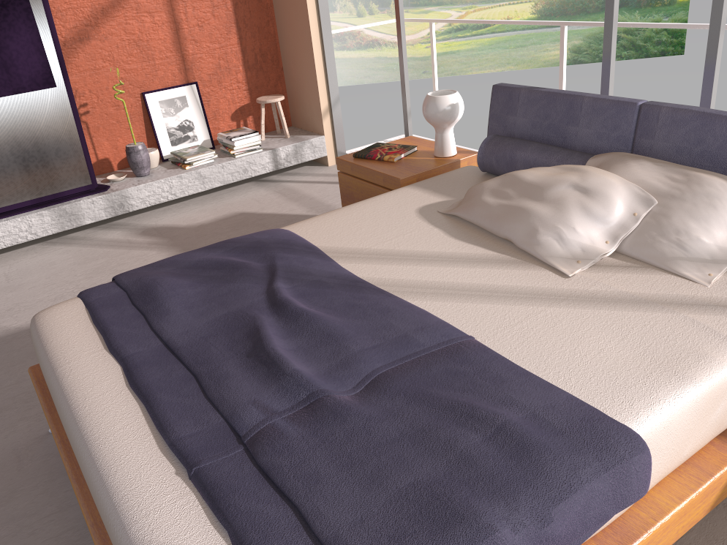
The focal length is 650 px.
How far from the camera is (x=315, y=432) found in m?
1.56

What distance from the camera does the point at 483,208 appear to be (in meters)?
2.59

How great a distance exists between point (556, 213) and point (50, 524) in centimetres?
207

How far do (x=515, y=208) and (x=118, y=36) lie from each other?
3.75 metres

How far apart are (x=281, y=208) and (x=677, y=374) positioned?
3497 millimetres

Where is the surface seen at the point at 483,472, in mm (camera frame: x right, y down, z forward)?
(256, 425, 1381)

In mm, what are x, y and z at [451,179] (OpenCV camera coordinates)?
(437, -460, 3215)

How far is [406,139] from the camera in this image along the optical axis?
3.99 m

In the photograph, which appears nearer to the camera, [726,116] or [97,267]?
[726,116]

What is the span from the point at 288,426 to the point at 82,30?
4255 millimetres

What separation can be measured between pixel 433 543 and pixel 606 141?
2089mm

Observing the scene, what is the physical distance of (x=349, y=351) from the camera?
185 centimetres

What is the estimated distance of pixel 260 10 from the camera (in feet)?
17.9

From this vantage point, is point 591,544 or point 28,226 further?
point 28,226

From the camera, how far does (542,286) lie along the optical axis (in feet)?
7.05

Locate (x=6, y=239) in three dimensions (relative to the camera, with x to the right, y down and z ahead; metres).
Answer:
(-2.40, -0.22, 4.36)

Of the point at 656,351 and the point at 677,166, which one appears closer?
the point at 656,351

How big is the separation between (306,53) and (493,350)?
161 inches

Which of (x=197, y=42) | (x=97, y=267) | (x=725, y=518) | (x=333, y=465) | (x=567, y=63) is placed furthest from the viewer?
(x=567, y=63)

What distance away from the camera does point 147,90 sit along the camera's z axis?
5.13 meters

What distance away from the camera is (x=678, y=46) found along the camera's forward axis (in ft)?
67.2

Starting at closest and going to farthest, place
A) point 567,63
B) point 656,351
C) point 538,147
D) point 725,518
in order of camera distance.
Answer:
point 656,351, point 725,518, point 538,147, point 567,63

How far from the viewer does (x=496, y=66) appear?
21.3 m
